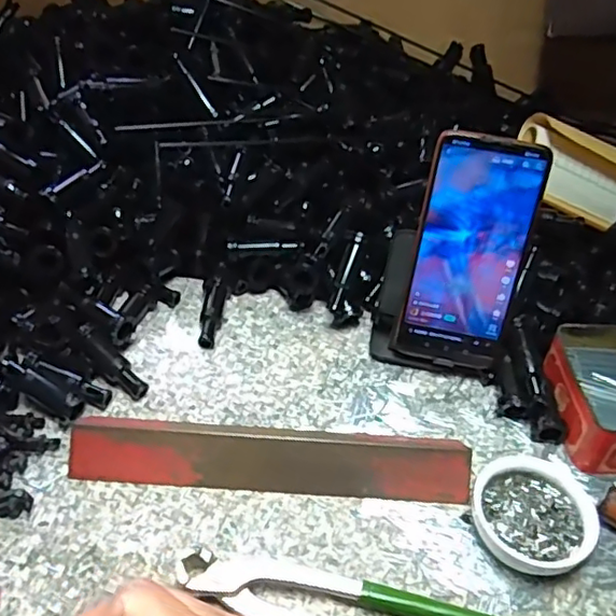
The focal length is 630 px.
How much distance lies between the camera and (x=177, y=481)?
41.0 centimetres

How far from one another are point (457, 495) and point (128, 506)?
0.696 feet

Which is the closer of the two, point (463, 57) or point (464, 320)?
point (464, 320)

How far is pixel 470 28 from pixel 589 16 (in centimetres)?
13.0

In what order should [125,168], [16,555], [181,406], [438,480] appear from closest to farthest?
[16,555] < [438,480] < [181,406] < [125,168]

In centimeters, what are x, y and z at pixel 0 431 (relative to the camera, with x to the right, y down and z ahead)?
(-20.5, 8.2, 42.0)

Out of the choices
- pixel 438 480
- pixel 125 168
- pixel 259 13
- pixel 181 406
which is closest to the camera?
pixel 438 480

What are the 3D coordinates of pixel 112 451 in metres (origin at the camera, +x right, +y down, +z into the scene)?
(-0.129, 0.095, 0.416)

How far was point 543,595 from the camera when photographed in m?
0.37

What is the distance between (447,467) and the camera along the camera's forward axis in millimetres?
414

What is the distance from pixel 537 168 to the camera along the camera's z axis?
1.408 feet

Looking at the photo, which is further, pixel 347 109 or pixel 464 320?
pixel 347 109

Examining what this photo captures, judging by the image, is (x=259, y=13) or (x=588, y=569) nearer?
(x=588, y=569)

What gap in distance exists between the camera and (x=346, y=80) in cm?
57.3

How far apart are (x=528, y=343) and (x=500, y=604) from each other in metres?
0.18

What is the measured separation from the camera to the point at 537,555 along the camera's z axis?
0.38 meters

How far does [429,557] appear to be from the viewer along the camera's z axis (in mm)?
387

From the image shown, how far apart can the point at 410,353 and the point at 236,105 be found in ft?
0.89

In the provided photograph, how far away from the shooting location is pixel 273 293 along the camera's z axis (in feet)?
1.82

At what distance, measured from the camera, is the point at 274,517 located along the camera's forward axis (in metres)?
0.40

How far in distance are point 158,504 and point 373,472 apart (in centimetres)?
13.9

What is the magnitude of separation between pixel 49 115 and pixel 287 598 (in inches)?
17.40

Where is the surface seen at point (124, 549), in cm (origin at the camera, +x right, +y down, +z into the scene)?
(-11.1, 14.6, 38.1)
